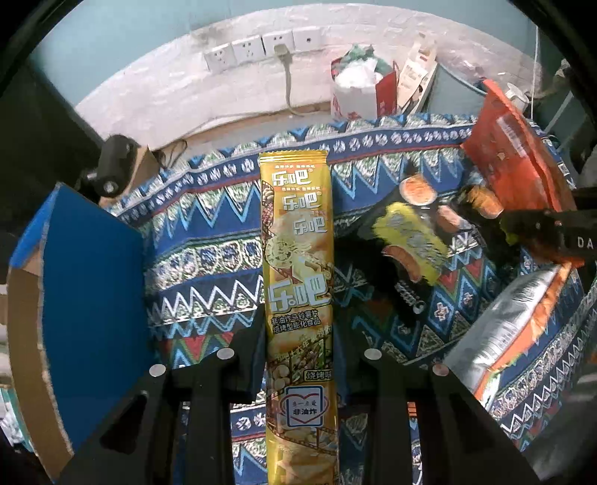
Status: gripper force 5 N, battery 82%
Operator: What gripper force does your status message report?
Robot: My status message reports a gripper force of 5 N.
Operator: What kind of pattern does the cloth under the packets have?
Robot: Zigzags, diamonds and decorative bands
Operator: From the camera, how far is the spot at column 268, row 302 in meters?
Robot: Approx. 0.104 meters
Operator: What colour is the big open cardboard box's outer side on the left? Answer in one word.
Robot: Blue
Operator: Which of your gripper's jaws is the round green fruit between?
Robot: It isn't a round green fruit between my jaws but a long, narrow snack packet.
